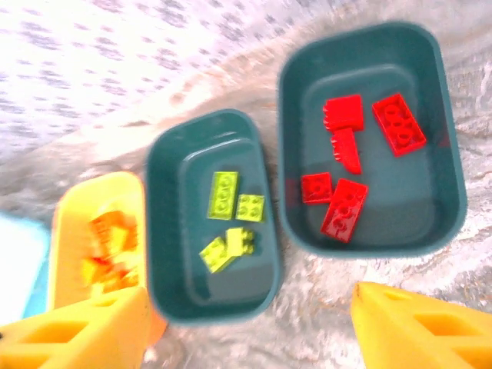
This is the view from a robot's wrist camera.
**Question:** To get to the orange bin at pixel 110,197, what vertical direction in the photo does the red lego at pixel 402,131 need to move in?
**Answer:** Down

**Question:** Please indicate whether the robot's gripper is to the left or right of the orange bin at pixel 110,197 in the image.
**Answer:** Right

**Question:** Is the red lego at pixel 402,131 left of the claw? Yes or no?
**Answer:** No

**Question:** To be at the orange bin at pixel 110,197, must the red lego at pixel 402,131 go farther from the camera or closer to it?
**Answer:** Farther

